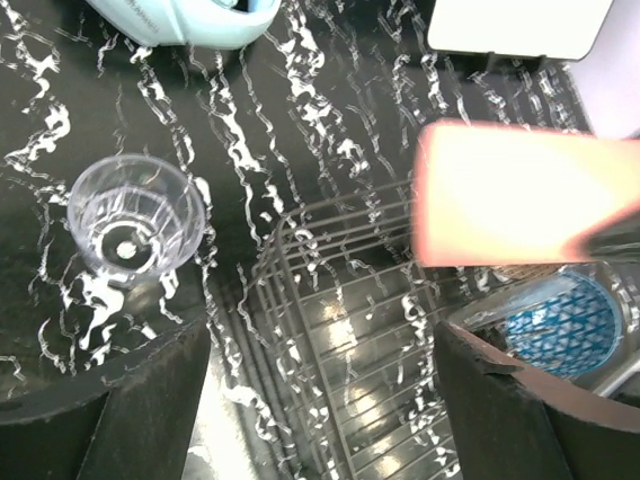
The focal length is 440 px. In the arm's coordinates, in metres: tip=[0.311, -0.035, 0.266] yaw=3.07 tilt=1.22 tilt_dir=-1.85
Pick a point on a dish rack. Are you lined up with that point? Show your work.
Dish rack: at (352, 309)
Where the gripper would land if lowered vertically: (173, 374)
Error right in the picture ≈ 0.172 m
Error up in the picture ≈ 0.076 m
Picture right, in the arm's axes = (cos(yaw), sin(yaw)) = (cos(3.07), sin(3.07)) = (-0.997, 0.072)
Picture up, in the arm's axes = (-sin(yaw), cos(yaw)) = (-0.072, -0.997)
Move = error right × picture right + error up × picture up = 0.172 × (-0.997, 0.072) + 0.076 × (-0.072, -0.997) = (-0.177, -0.063) m
Goal = tip + move = (0.311, -0.035) + (-0.177, -0.063) = (0.134, -0.098) m
Distance to move = √((-0.177)² + (-0.063)²) = 0.188 m
Lined up (within 0.02 m)? 0.188 ≥ 0.02, so no
